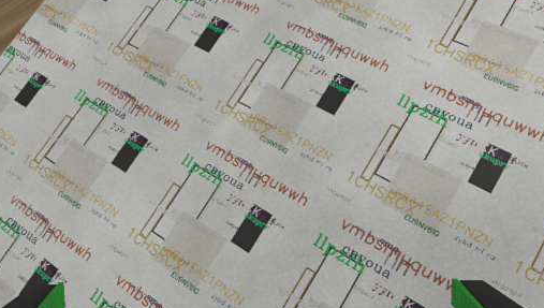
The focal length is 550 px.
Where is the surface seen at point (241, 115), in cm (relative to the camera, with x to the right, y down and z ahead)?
(-1.0, -1.3, 18.1)

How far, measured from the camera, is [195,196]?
0.572 feet

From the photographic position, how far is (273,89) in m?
0.182

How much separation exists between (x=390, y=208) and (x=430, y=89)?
0.131 feet

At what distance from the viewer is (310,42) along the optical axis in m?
0.185

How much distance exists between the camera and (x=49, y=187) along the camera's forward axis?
0.185 metres

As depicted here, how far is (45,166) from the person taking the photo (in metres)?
0.188

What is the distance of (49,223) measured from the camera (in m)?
0.181

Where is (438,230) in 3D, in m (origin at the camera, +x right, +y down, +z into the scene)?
(0.047, 0.021, 0.158)

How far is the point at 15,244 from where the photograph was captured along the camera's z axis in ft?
0.592

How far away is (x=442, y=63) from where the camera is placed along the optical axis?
174 millimetres

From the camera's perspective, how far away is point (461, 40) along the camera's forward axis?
175 mm

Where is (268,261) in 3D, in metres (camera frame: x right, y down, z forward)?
(-0.001, 0.032, 0.164)
